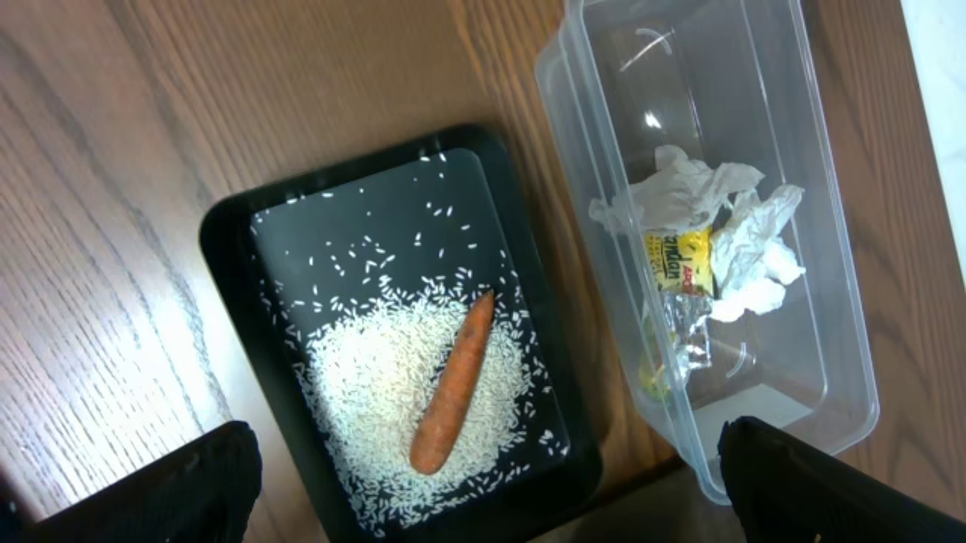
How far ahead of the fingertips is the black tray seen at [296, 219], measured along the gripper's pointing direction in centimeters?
23.1 cm

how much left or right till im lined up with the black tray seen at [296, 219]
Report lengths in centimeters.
12.4 cm left

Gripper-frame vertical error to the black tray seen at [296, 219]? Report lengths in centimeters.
3.7 cm down

